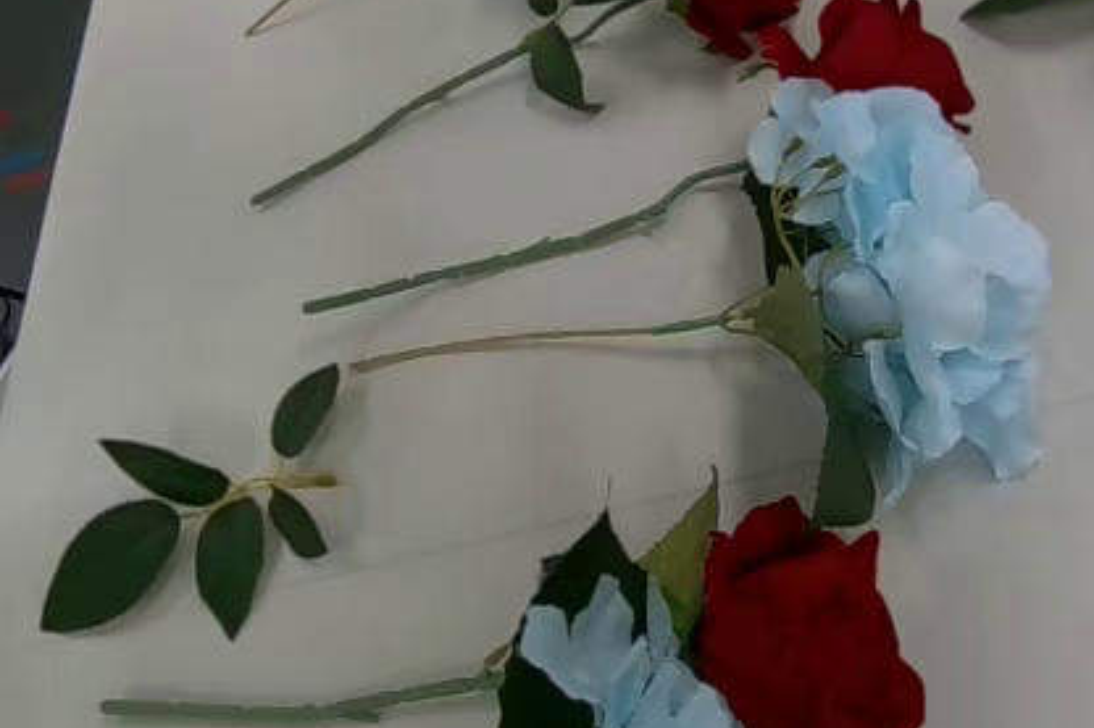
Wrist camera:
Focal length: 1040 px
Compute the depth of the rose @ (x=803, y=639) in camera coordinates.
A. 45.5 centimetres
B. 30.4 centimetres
B.

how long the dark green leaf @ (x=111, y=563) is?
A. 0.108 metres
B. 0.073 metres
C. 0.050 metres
B.

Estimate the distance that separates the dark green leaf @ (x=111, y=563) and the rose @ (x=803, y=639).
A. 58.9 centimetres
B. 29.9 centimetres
B.

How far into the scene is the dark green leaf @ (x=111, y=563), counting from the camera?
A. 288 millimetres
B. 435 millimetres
B.

